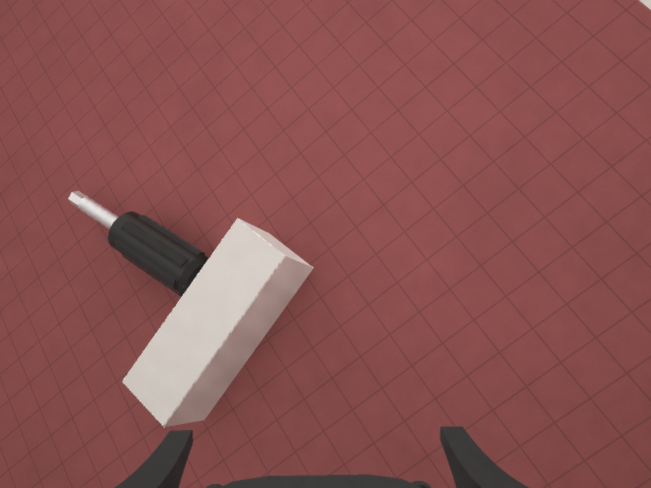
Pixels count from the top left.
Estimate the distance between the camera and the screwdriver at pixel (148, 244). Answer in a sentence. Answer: It's roughly 29.4 centimetres from the lens.
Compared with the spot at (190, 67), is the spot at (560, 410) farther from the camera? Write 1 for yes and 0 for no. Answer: 0
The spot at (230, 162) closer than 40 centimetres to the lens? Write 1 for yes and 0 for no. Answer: 1
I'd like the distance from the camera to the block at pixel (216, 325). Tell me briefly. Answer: About 25.9 centimetres from the camera.
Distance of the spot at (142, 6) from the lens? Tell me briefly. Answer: Depth: 36.3 centimetres.
